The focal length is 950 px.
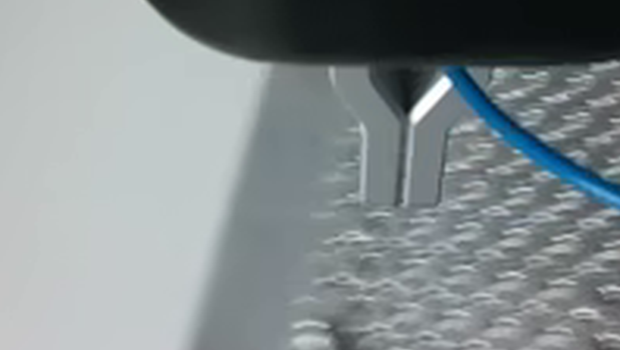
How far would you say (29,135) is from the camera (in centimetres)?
49.8

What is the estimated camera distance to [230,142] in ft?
1.522

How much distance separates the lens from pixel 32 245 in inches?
18.32

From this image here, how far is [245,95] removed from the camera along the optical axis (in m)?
0.475

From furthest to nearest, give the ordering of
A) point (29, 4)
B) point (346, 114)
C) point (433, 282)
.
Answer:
point (29, 4) > point (346, 114) > point (433, 282)

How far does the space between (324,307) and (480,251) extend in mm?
71

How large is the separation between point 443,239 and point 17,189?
0.716 ft

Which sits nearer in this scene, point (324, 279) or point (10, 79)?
point (324, 279)

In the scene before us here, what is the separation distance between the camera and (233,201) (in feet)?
1.465

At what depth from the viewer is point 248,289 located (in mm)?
423

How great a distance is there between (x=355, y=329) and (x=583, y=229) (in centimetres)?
10.4

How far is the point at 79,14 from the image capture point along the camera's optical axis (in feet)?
1.740

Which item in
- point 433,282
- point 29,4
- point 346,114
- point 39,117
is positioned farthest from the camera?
point 29,4

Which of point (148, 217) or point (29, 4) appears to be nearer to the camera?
point (148, 217)

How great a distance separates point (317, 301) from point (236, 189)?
0.072m

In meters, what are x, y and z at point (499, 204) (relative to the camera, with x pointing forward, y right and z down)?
(0.410, 0.082, 0.013)

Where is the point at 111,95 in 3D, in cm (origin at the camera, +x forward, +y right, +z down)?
(49.7, -10.4, -4.2)

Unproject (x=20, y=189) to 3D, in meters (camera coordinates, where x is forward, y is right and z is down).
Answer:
(0.483, -0.145, 0.007)

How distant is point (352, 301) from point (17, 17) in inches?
10.60

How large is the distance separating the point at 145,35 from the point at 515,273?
239 mm

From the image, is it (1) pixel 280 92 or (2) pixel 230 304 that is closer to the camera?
(2) pixel 230 304

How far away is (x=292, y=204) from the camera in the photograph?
437mm

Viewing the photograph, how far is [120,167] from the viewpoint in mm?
474
